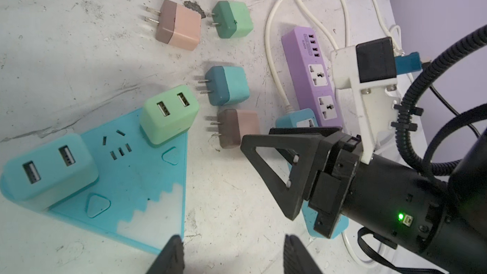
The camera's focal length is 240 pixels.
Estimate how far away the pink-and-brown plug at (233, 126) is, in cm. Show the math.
Real size ≈ 5.2 cm
Endpoints: (218, 132), (258, 119)
Size in pixels = √((258 − 218)² + (132 − 119)²) = 42 px
Distance from the camera = focal length × real size / size in pixels = 240 × 5.2 / 42 = 29.7 cm
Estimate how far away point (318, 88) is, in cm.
36.4
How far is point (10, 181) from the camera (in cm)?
13.1
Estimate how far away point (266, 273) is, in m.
0.28
